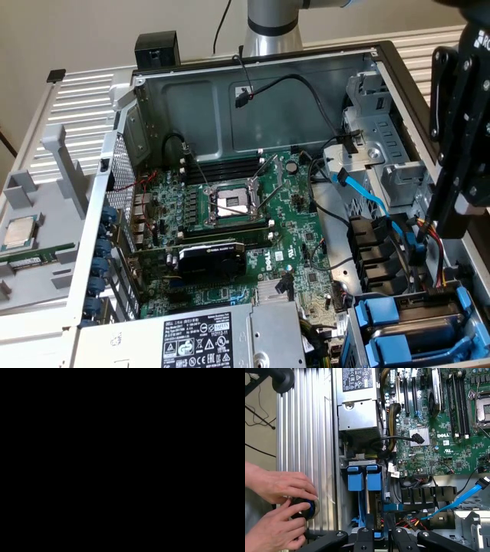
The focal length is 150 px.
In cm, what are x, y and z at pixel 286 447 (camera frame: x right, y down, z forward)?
(-24.5, -4.3, 45.7)

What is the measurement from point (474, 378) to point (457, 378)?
3.8 centimetres

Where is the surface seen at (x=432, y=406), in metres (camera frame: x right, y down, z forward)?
(0.140, -0.120, 0.322)

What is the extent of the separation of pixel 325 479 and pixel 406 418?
274 millimetres

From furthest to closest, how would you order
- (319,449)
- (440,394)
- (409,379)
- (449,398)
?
(319,449) → (409,379) → (449,398) → (440,394)

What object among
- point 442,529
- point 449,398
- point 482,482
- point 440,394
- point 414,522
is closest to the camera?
point 414,522

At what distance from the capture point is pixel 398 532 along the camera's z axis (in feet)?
0.352

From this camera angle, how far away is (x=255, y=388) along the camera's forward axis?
1.502 meters

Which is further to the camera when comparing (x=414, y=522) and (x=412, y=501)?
(x=412, y=501)

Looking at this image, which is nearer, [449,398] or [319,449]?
[449,398]

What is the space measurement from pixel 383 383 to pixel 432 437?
170mm

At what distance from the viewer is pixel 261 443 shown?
4.699 ft

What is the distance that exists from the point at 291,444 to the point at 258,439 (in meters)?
1.298

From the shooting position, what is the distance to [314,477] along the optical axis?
17.08 inches

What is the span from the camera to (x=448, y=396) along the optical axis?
1.175 feet

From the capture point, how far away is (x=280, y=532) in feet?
1.054

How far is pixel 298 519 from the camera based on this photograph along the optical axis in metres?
0.350

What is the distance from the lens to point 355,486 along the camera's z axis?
24.5 cm

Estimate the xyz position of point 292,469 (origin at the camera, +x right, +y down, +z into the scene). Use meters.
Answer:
(-0.224, 0.024, 0.447)

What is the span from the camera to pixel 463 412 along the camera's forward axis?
1.140ft

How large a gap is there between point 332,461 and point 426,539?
0.363m

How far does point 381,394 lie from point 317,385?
0.215 m
